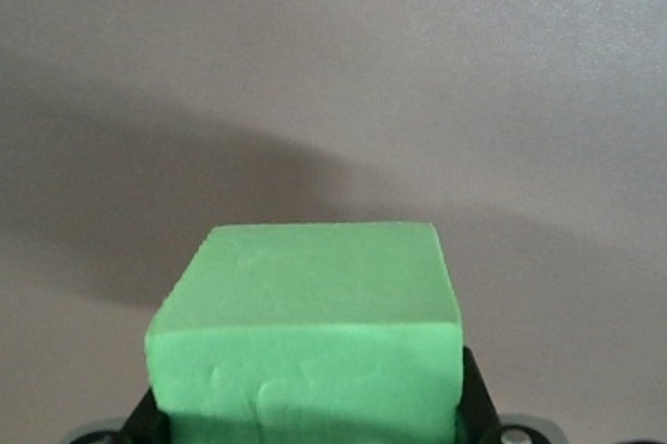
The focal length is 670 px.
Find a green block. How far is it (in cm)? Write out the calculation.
Pixel: (304, 343)
Endpoints: (151, 381), (460, 381)
Span in the image = 460 - 151 = 309 px
Actual span ≈ 5.7 cm
Depth = focal length * actual span / span in the image = 670 * 5.7 / 309 = 12.4 cm
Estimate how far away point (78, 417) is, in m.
0.250
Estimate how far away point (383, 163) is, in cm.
22.9
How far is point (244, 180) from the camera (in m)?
0.227
